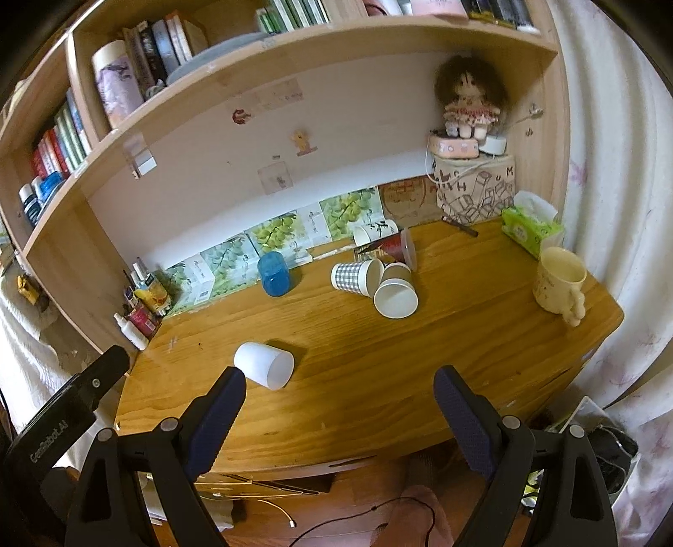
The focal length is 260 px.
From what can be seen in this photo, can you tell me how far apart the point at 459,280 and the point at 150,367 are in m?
0.748

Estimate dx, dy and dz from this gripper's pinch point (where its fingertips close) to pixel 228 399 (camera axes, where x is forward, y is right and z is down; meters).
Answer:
(-0.038, -0.046, 0.005)

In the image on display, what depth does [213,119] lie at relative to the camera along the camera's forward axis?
437mm

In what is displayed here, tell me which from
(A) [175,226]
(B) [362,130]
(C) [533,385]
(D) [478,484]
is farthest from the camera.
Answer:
(D) [478,484]

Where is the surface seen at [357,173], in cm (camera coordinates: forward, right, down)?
(59.5, 4.3, -30.6)

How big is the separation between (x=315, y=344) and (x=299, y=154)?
1.424 ft

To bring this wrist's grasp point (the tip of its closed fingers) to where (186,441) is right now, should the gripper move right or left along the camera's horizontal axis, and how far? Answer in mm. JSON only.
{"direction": "left", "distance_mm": 50}

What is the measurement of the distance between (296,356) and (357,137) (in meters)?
0.505

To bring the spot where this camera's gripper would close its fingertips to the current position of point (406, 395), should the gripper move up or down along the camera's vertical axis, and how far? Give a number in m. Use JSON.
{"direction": "down", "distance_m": 0.102}

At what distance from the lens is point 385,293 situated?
0.416 metres

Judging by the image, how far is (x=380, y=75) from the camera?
0.430 metres

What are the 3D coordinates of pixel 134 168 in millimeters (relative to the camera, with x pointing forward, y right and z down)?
(450, -532, -331)

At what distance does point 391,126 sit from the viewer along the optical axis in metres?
0.522

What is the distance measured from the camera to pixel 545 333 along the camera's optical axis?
0.322m

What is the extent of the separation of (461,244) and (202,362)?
2.046ft

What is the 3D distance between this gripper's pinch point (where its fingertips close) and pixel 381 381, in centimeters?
25.6

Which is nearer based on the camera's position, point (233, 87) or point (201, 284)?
point (233, 87)

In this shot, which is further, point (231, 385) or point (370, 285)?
point (370, 285)

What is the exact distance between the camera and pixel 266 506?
2.677 feet

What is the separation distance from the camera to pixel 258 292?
60.0 centimetres

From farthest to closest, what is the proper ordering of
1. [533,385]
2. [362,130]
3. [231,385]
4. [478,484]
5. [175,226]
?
[478,484] > [175,226] > [362,130] > [533,385] > [231,385]

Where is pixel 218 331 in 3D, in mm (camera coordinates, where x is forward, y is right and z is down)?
(540, -278, 80)

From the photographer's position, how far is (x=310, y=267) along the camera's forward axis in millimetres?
613

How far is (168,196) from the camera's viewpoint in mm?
530

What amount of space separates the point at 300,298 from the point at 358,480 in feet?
2.608

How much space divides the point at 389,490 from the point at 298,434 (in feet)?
2.460
